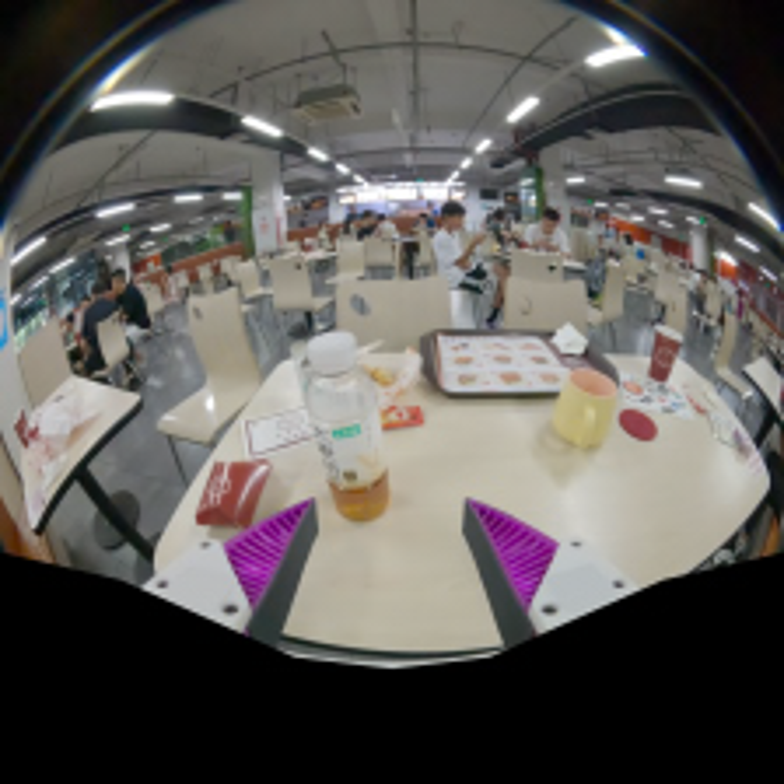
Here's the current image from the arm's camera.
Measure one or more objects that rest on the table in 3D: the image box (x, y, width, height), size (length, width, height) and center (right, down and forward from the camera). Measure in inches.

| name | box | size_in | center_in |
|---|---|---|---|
| red food box | [196, 458, 77, 70] | [4.1, 2.7, 2.0] | [-7.7, 5.2, 13.0] |

